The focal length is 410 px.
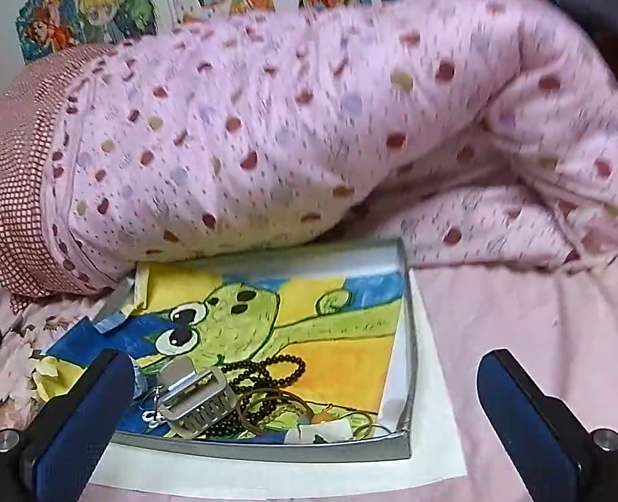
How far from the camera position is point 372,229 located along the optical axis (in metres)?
0.460

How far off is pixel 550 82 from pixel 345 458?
1.140ft

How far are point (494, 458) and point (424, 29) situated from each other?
350 mm

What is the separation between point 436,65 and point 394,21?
87 millimetres

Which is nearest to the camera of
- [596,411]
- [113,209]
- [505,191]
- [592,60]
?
[596,411]

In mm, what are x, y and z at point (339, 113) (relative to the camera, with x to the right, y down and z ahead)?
(26, -119, 345)

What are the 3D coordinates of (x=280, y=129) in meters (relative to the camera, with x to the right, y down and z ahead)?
(-0.026, -0.111, 0.367)

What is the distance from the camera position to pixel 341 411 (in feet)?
0.999

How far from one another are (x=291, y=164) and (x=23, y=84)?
58.7 centimetres

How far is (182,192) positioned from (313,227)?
0.140 m

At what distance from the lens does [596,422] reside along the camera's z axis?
0.205 meters

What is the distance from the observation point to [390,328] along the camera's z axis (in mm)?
371

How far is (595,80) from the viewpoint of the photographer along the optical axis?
0.286 meters

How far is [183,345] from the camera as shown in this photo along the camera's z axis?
41.8 centimetres

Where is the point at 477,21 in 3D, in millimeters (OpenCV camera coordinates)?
(148, -199, 299)

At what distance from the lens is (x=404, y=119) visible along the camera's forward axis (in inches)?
13.36

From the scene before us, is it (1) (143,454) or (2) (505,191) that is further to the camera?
(2) (505,191)

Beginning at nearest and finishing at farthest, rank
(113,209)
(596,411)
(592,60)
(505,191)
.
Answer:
1. (596,411)
2. (592,60)
3. (505,191)
4. (113,209)

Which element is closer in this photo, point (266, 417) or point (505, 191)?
point (266, 417)

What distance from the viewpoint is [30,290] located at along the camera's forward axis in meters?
0.542

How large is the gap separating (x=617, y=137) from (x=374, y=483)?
0.365 metres

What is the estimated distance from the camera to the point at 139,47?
1.815 ft

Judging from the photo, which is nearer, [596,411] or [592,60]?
[596,411]
